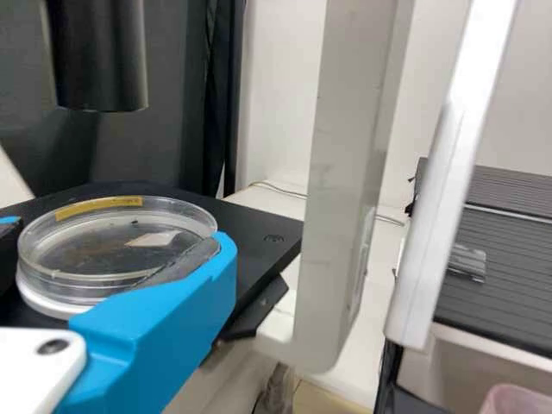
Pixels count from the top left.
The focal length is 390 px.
how far away is the spot at pixel 448,217 from the camera in this shot
(Unit: cm)

Approx. 16.1 centimetres.

